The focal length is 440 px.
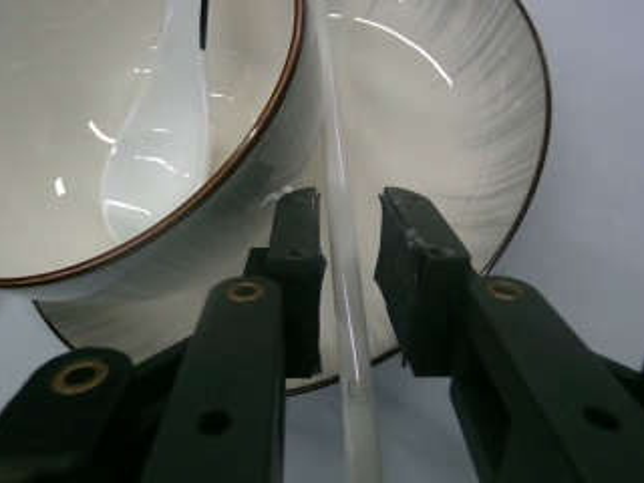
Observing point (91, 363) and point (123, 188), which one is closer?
point (91, 363)

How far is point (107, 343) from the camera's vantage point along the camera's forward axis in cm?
14.7

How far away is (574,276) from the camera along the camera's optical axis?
0.130m

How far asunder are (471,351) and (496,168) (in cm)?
7.6

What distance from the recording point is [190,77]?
0.130 m

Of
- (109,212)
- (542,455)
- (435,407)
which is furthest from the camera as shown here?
(109,212)

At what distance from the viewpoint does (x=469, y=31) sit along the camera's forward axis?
0.485 feet

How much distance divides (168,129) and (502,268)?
4.47 inches

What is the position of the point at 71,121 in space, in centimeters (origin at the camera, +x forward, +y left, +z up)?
(14.7, 8.4, 4.0)

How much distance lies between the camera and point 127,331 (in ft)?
0.482

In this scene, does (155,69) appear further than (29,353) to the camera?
No

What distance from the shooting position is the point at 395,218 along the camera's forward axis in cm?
9.3

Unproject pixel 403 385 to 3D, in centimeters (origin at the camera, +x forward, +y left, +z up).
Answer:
(12.9, -2.4, -4.3)

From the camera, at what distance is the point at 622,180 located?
0.448 ft

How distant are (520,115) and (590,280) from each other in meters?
0.053

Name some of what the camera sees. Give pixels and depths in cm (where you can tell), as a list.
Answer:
- bowl (29, 202): 13.6 cm
- white chopstick (349, 292)
- plate (492, 151): 13.4 cm

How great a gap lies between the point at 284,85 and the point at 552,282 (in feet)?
0.323

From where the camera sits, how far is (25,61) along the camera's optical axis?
138 mm
